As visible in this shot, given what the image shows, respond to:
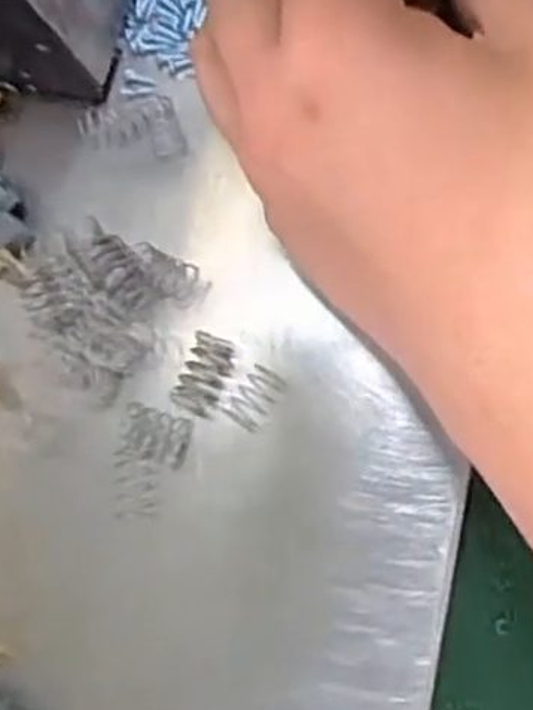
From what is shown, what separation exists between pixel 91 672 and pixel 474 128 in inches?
6.92

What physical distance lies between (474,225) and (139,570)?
13.5 centimetres

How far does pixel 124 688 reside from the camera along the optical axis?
0.247 meters

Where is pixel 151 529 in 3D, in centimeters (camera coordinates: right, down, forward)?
(-3.0, 4.5, 24.4)

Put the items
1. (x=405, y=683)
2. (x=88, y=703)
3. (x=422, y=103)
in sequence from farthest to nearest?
1. (x=88, y=703)
2. (x=405, y=683)
3. (x=422, y=103)

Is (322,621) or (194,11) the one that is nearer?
(322,621)

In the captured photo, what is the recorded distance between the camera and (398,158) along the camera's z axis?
17.0 cm

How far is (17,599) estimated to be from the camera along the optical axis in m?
0.258

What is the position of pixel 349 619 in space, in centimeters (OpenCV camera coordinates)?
(2.1, 6.5, 22.7)

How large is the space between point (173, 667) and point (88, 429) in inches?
2.58

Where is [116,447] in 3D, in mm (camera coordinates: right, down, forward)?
(-40, 24, 246)

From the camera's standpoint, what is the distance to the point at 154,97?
0.260 m

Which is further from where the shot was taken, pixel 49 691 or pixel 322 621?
pixel 49 691

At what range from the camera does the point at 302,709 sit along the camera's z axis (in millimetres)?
228

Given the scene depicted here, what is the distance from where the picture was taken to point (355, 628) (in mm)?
227

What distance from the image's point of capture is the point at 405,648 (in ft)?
0.735

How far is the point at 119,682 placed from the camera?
24.7 centimetres

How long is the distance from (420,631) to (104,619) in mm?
85

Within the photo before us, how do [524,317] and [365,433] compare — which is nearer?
[524,317]

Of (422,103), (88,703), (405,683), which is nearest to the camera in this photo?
(422,103)

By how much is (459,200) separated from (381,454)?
8.5 cm

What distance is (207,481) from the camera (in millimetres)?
239

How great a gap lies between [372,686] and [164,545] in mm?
64
